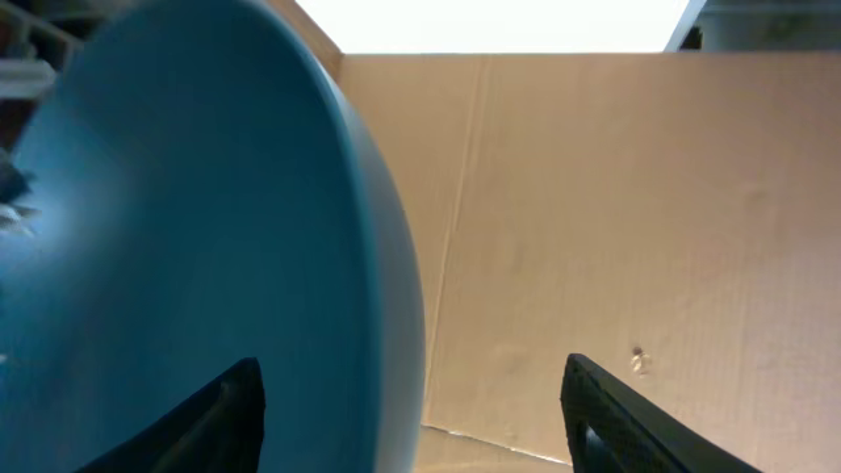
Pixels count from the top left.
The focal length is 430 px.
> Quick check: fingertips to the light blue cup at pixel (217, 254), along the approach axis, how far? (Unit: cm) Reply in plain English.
The axial distance from the jaws to the light blue cup at pixel (217, 254) is 8.7 cm.
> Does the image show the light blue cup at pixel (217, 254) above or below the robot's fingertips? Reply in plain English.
The light blue cup at pixel (217, 254) appears above the robot's fingertips in the image.
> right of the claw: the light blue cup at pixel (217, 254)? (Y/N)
N
